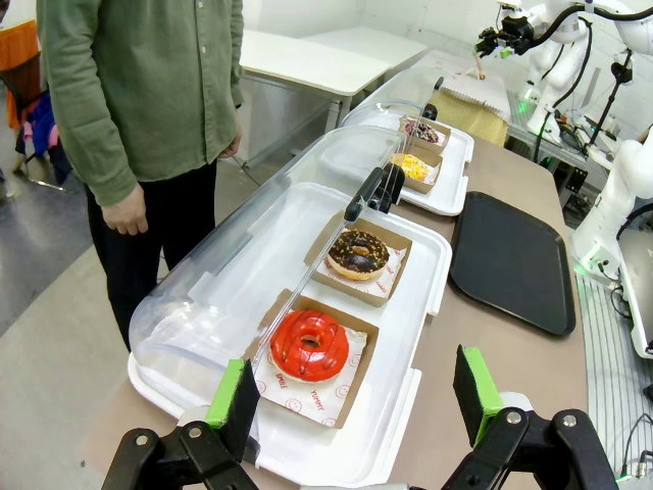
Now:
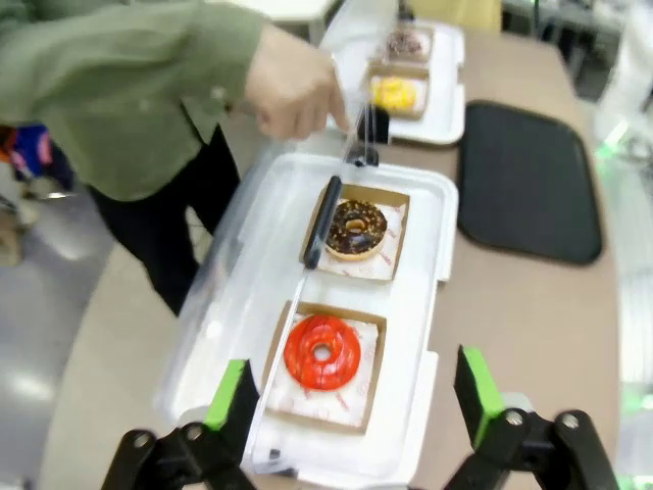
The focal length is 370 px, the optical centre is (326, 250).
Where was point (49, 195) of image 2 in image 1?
[38, 181]
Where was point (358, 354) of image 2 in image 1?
[345, 355]
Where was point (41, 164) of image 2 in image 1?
[47, 145]
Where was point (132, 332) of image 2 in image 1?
[73, 336]
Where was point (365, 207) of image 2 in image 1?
[372, 238]
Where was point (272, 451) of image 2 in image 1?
hidden
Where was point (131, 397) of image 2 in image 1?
[51, 398]
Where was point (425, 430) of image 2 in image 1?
[399, 447]
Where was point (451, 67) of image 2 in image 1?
[460, 162]
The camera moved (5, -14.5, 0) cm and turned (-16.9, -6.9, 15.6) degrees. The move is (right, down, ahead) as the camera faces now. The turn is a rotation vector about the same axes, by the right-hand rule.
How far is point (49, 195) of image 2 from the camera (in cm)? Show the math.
Match in image 1: (38, 181)
Lens distortion: too large to triangulate
Estimated depth ~ 179.3 cm
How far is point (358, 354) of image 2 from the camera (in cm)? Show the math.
Match in image 1: (345, 355)
Lens distortion: small
Without the rotation = (345, 355) rotated by (16.9, 6.9, -15.6) degrees = (401, 230)
Disparity in y = 230 - 354 = -124 px
Pixels from centre = 230 - 250 = -20 px
Depth = (focal length * move down - pixels from centre * move ahead) / disparity = (370 * (-14.5) - (-20) * 0) / (-124) = (-5365 - 0) / (-124) = -5365 / (-124) = 43.3 cm
